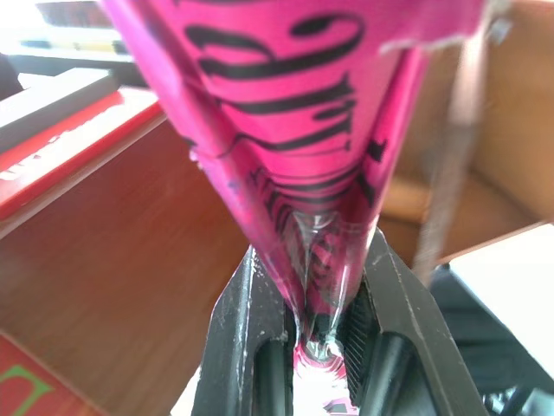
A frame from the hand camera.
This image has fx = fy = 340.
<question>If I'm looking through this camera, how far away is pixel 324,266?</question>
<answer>roughly 0.060 meters</answer>
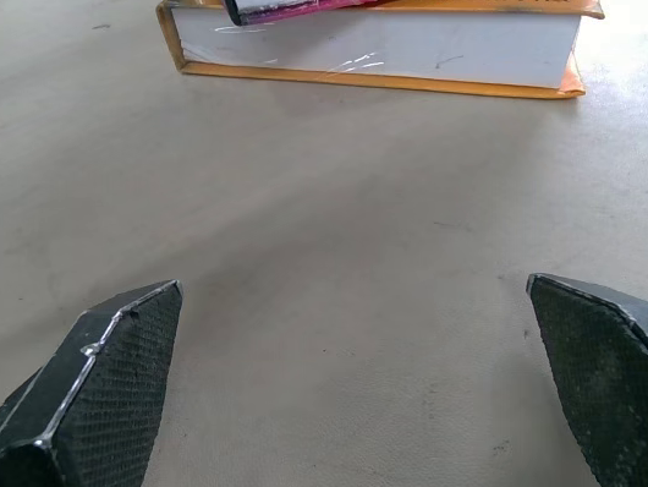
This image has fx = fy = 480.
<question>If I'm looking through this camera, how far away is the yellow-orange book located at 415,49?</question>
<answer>roughly 0.176 meters</answer>
